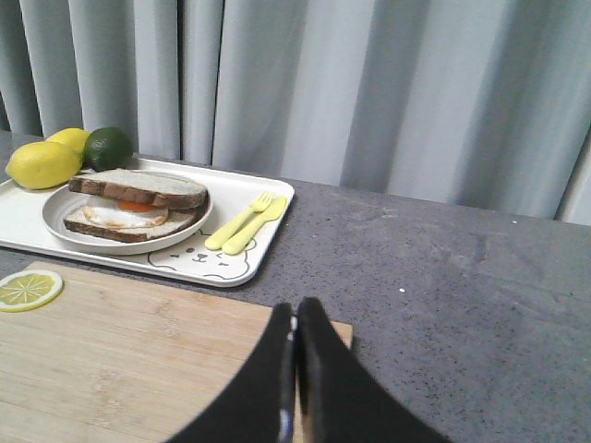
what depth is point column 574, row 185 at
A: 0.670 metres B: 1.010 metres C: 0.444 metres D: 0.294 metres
A

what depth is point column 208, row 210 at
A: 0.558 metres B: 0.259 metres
A

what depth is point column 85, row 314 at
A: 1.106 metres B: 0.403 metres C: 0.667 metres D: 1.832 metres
B

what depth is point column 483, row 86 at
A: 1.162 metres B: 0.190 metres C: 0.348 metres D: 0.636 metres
D

